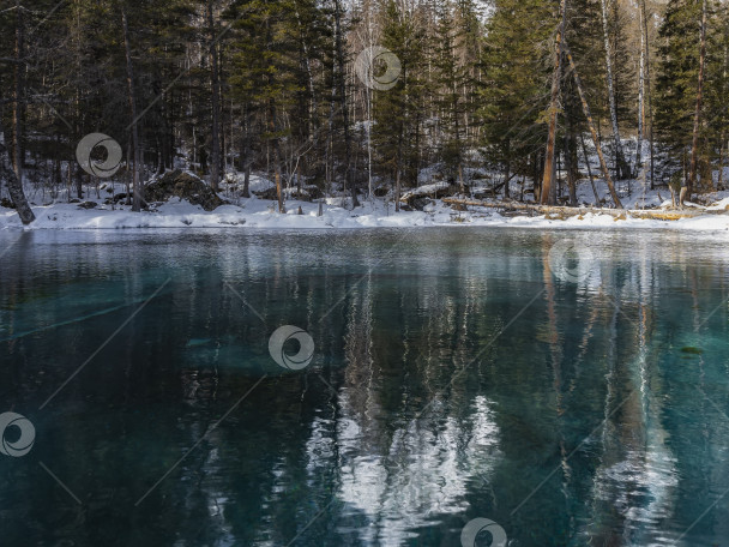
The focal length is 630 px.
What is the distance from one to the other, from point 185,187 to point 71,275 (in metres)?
26.7

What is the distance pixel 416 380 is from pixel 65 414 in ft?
9.63

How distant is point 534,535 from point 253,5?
35.7 meters

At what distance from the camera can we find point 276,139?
36117mm

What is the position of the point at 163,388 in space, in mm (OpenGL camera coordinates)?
(-1779, -1013, -5572)

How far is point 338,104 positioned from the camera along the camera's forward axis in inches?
2160

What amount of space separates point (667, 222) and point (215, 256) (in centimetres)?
2271

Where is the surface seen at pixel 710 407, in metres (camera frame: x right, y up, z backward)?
(2.79, -1.08, -5.11)

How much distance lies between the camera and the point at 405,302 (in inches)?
389

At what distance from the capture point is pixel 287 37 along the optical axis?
4190 centimetres

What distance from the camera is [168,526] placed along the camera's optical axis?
327 cm

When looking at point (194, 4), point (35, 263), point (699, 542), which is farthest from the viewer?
point (194, 4)

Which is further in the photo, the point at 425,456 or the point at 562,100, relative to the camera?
the point at 562,100

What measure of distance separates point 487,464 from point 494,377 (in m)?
1.94

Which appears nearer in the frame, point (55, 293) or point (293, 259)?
point (55, 293)

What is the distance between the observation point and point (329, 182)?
1936 inches

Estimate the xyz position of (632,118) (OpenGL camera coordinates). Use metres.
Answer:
(22.23, 12.89, -52.55)

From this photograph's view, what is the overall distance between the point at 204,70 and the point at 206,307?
3304 cm

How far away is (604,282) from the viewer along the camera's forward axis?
1182 cm

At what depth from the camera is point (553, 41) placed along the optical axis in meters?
34.8

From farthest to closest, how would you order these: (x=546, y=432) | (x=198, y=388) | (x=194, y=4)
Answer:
(x=194, y=4)
(x=198, y=388)
(x=546, y=432)

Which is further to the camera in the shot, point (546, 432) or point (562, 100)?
point (562, 100)

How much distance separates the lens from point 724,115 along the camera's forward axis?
40.7 metres
